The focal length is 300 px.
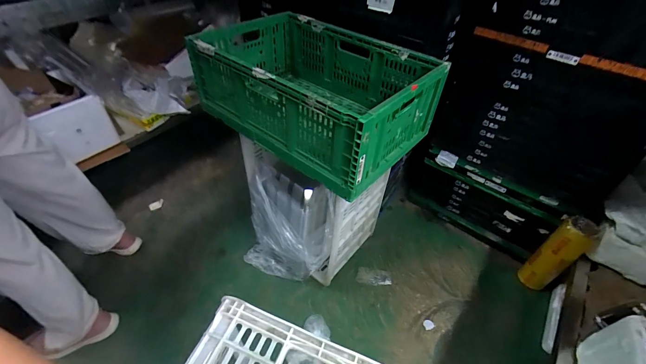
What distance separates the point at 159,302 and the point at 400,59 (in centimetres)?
116.1

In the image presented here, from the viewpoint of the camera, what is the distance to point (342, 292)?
1197mm

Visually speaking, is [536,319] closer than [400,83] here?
No

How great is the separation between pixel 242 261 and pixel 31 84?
1217 mm

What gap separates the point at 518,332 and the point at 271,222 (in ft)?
3.166

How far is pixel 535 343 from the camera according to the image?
106.4 cm

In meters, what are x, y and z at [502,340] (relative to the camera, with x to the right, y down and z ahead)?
(0.635, 0.560, 1.072)

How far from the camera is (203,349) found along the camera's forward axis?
50.3cm

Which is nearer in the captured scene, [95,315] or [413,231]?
[95,315]

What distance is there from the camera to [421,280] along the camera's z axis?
4.175 ft

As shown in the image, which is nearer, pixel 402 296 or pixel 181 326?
pixel 181 326

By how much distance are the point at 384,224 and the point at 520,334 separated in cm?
64.5

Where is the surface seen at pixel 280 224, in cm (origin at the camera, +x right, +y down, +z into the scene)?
(-14.6, 14.6, 103.3)

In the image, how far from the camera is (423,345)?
3.518 ft

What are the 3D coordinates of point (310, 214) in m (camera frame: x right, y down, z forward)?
(-0.044, 0.112, 1.036)

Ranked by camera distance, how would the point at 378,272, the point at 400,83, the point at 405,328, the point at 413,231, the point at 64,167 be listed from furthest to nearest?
the point at 413,231, the point at 378,272, the point at 405,328, the point at 64,167, the point at 400,83

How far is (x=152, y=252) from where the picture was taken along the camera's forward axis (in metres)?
1.321

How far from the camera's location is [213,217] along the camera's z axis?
4.733ft

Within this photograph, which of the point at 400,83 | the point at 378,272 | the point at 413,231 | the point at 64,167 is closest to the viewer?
the point at 400,83

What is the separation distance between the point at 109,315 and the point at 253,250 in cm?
52.5

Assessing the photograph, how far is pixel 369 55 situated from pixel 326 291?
0.861m

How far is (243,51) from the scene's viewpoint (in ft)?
3.389

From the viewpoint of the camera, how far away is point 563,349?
88.6 cm
